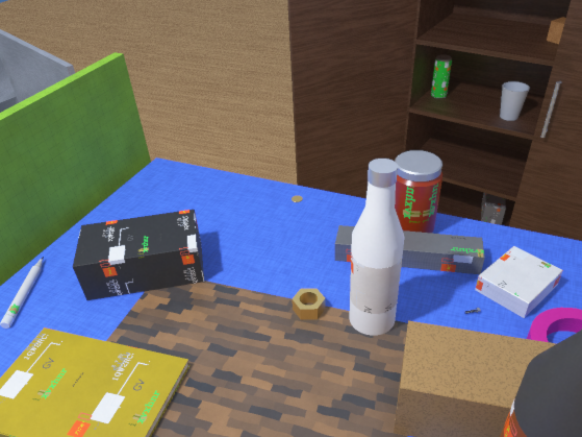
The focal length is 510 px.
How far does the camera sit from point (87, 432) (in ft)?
1.793

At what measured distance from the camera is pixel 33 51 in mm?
1222

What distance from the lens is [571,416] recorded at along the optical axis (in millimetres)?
335

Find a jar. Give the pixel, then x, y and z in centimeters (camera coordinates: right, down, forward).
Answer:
[418, 190], at (18.2, -4.0, 73.9)

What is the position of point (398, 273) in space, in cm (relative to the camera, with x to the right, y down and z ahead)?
(12.6, 6.5, 60.2)

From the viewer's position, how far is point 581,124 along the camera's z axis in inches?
56.77

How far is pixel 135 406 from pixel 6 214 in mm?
395

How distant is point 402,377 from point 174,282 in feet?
1.213

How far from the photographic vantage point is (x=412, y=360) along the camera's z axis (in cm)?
51.5

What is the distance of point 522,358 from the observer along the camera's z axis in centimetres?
51.0

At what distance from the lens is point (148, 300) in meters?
0.721

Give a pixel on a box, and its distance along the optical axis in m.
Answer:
[427, 250], 0.726 m

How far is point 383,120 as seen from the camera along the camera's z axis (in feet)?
5.682

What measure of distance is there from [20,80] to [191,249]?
3.248 feet

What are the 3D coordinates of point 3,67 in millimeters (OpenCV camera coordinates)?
(-771, -403, 1425)

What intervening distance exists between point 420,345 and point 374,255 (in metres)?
0.109
